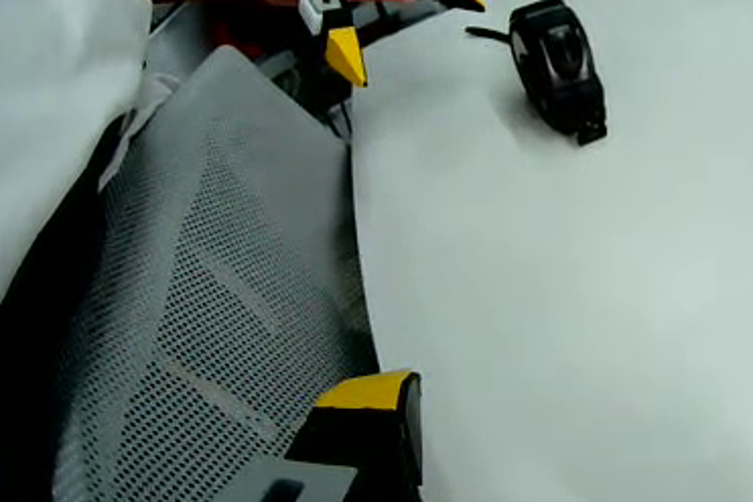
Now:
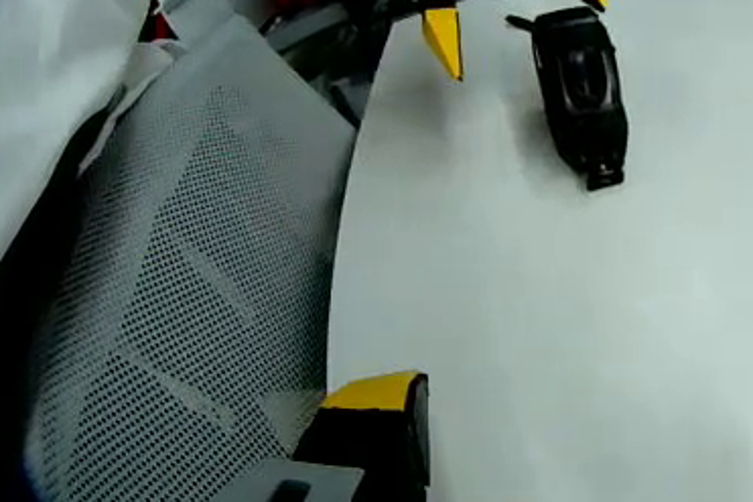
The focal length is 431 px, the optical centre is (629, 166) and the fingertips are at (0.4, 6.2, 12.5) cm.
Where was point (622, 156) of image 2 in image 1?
[603, 113]
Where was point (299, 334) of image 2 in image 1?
[329, 336]
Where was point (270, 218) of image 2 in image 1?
[284, 230]
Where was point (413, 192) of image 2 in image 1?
[421, 179]
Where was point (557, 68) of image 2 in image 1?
[540, 47]
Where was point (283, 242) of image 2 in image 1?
[298, 252]
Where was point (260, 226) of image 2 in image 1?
[275, 238]
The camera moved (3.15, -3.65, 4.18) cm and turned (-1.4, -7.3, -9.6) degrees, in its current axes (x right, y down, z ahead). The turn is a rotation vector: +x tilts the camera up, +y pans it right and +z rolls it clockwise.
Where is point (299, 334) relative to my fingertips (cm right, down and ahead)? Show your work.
Match in image 1: (329, 336)
Lens distortion: too large to triangulate
Estimated depth: about 19.2 cm
Right of the camera: about -20.3 cm
Down from the camera: about 10.3 cm
Offset = (right, down, depth) - fingertips = (-20.3, 10.3, 19.2) - (0.4, 6.2, 12.5) = (-20.7, 4.1, 6.7) cm
Between the fingers? no
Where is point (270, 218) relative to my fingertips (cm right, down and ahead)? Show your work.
Match in image 1: (284, 230)
Lens distortion: too large to triangulate
Estimated depth: about 21.1 cm
Right of the camera: about -23.8 cm
Down from the camera: about 3.4 cm
Offset = (right, down, depth) - fingertips = (-23.8, 3.4, 21.1) - (0.4, 6.2, 12.5) = (-24.2, -2.8, 8.6) cm
Between the fingers? no
